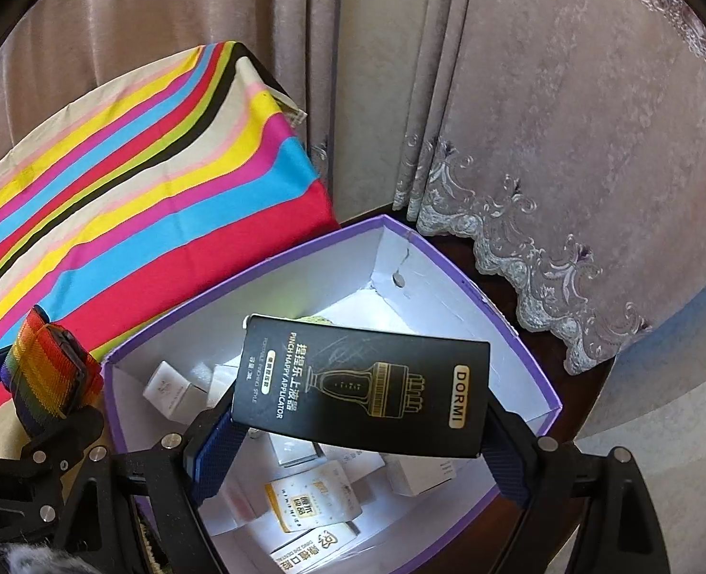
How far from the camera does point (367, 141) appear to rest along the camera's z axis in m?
0.836

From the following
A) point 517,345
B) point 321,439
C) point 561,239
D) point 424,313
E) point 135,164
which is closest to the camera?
point 321,439

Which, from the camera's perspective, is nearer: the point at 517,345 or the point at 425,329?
the point at 517,345

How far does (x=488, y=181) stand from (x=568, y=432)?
0.853m

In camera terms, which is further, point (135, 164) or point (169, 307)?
point (135, 164)

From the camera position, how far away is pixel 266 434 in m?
0.252

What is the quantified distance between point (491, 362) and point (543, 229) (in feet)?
2.129

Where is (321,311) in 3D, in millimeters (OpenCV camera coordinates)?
(-38, 29, 345)

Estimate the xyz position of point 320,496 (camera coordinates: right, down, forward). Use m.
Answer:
(-0.026, 0.161, 0.184)

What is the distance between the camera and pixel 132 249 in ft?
0.838

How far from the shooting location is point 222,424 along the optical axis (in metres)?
0.079

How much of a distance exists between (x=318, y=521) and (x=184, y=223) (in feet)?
1.037

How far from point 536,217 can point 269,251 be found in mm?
745

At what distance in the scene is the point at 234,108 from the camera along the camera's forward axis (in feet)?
1.115

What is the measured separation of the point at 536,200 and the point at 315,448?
0.792m

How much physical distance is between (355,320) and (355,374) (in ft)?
0.846

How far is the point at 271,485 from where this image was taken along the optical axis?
0.207 m

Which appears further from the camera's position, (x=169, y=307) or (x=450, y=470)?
(x=169, y=307)

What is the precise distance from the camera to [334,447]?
0.227 m

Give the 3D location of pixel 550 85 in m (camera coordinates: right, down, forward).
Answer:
(0.476, -0.501, 0.468)

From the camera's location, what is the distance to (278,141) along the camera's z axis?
30.9cm

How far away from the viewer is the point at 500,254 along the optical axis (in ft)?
2.817

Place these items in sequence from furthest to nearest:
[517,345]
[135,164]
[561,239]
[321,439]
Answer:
[561,239] → [135,164] → [517,345] → [321,439]
